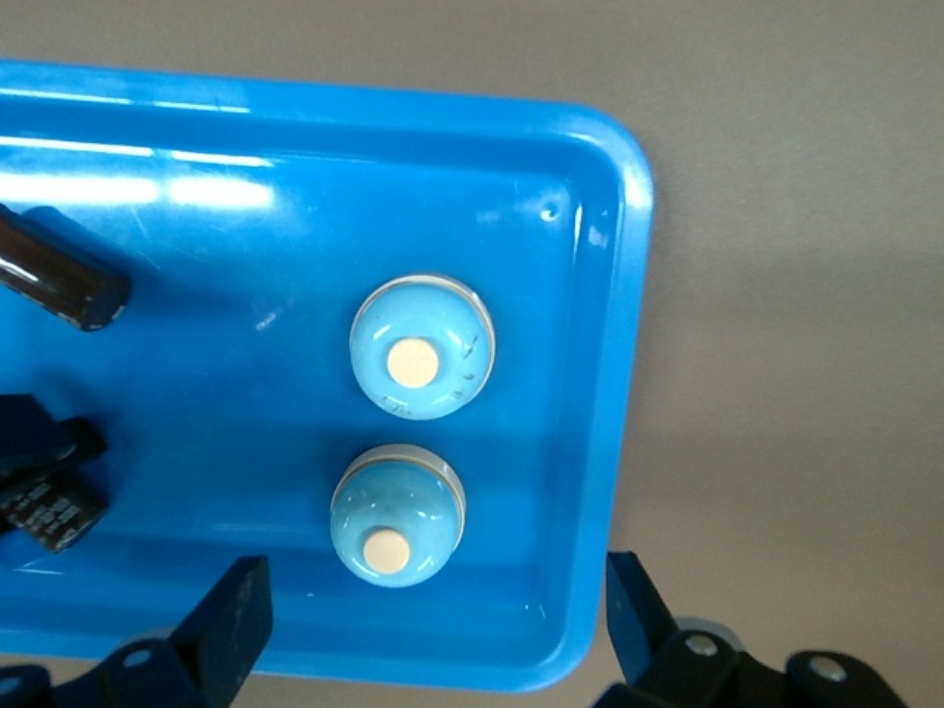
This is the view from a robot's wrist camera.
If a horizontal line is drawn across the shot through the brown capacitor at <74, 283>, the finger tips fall below it.
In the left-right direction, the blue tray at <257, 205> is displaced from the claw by 0.085 meters to the left.
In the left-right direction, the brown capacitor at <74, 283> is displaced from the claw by 0.157 meters to the left.
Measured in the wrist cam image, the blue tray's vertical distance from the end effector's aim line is 0.116 meters up.
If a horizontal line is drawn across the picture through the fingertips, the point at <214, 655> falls below it.
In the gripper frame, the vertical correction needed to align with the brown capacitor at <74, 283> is 0.081 meters up.
